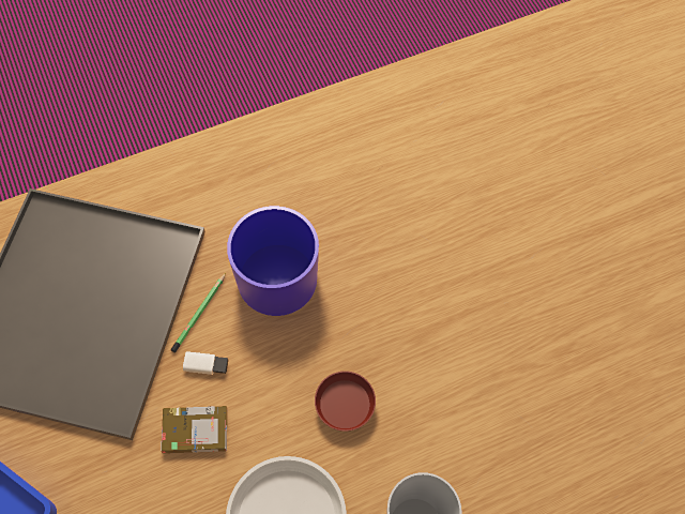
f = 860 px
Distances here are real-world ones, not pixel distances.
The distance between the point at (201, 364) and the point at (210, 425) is 7.3 cm.
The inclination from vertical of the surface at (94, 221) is 90 deg.
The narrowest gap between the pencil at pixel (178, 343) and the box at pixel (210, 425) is 6.9 cm.
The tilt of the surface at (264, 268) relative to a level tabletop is 0 deg.
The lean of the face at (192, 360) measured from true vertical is 89 deg.
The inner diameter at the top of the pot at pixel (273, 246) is 9.6 cm.
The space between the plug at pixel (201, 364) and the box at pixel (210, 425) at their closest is 4.0 cm.
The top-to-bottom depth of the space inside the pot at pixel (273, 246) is 8.9 cm.
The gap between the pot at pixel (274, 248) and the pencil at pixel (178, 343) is 1.4 cm.
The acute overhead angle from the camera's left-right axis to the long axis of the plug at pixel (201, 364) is 7 deg.
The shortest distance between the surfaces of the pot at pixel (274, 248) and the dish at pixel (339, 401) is 9.5 cm.
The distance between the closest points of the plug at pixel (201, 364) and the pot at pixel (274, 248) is 6.9 cm.
